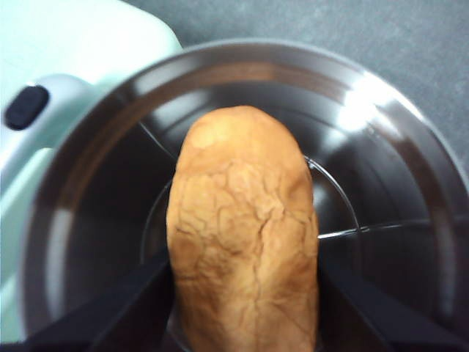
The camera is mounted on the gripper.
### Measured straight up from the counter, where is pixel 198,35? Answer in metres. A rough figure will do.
0.00 m

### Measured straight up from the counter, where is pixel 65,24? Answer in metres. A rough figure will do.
0.09 m

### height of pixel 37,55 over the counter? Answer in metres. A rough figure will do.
0.09 m

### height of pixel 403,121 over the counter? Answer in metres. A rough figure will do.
0.14 m

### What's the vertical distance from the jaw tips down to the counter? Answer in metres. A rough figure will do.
0.13 m

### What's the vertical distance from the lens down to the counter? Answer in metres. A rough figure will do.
0.25 m

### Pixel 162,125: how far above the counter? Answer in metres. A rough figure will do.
0.12 m

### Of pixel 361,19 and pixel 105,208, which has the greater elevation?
pixel 105,208

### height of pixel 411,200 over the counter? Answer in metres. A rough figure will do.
0.12 m

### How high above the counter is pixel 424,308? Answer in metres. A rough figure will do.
0.12 m

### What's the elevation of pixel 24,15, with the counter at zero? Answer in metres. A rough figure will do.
0.09 m

